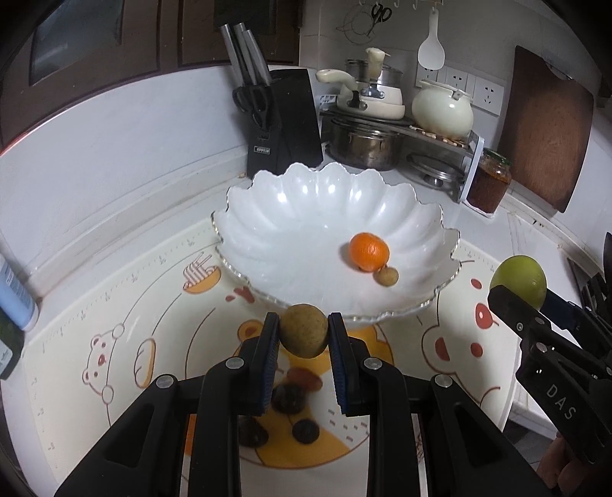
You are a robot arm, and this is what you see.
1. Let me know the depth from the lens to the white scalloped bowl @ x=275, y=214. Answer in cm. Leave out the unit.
33.0
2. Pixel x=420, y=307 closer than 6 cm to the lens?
Nope
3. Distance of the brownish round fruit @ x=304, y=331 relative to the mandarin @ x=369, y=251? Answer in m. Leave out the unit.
0.164
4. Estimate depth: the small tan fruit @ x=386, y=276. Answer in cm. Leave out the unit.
24.6
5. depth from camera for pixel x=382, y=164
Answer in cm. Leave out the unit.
52.4
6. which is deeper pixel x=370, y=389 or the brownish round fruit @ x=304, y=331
brownish round fruit @ x=304, y=331
